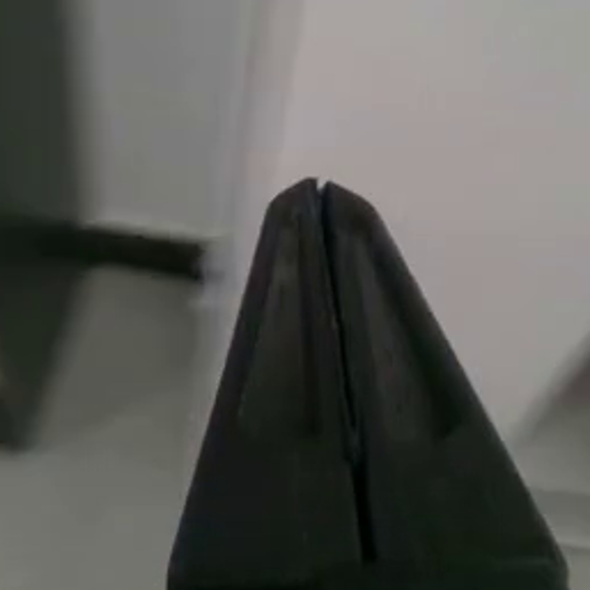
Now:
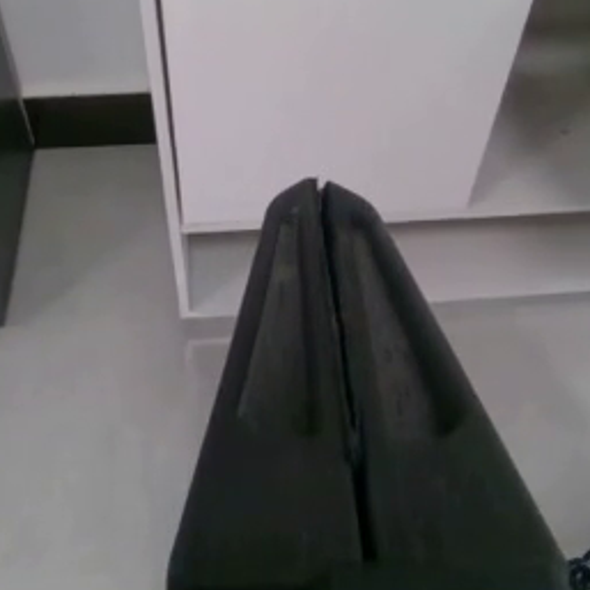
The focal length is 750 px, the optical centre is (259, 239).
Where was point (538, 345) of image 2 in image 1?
out of view
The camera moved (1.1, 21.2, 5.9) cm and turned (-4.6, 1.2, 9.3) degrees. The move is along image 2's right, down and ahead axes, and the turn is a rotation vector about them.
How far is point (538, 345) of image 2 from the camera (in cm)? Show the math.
In image 1: out of view, so can't triangulate
Estimated depth ≈ 69.2 cm
